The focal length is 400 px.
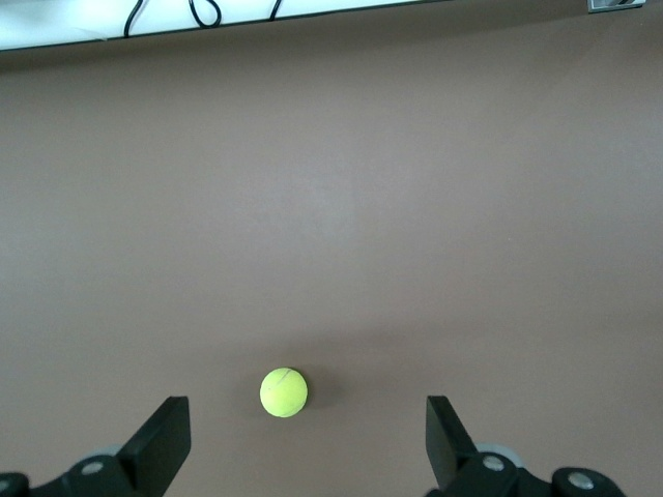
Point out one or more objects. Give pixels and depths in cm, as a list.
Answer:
- tennis ball [282,393]: 55.0 cm

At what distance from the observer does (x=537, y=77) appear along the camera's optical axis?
580 millimetres

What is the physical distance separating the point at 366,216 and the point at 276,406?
29.3 centimetres

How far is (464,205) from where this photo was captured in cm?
58.2

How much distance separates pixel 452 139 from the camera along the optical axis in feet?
1.908

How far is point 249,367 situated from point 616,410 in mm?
542

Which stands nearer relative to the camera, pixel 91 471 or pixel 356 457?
pixel 91 471

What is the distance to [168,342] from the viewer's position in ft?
1.930

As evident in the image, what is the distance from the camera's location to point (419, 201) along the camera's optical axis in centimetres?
58.3

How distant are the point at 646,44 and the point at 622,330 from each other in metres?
0.417

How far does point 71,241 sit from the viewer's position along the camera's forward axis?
58.8cm

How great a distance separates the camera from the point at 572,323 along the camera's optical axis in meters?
0.582

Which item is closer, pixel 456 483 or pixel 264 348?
pixel 456 483

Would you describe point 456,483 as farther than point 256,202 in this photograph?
No

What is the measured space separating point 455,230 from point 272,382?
13.31 inches

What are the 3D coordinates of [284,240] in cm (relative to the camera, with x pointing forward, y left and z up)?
(58.6, 7.3, 1.8)

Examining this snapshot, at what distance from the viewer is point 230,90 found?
0.584m

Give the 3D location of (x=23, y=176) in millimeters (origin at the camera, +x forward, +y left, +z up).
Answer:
(588, 460, 113)
